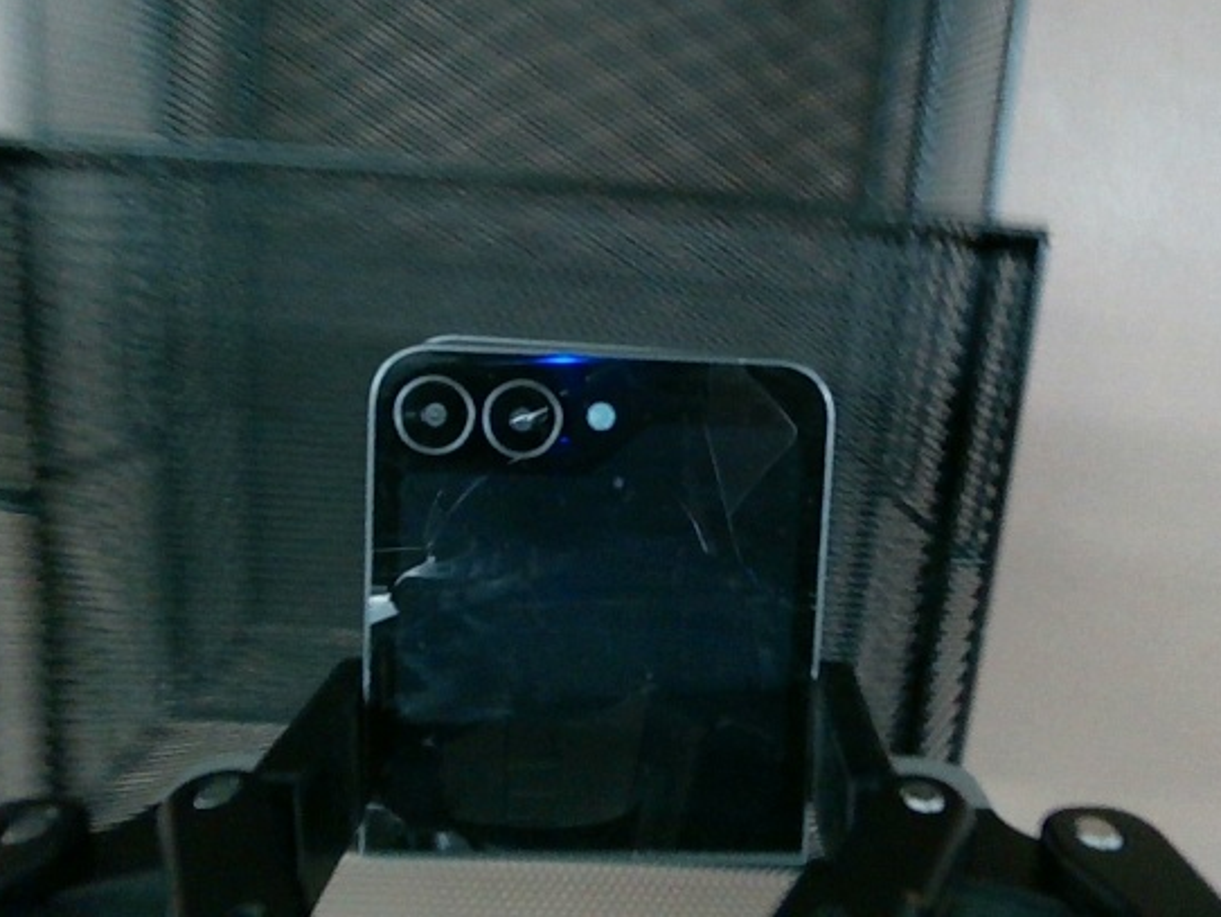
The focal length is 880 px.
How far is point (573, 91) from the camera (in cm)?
32.9
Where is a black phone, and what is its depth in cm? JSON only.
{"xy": [600, 517], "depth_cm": 14.5}
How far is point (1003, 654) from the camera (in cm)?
38.5
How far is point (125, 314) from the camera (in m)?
0.246
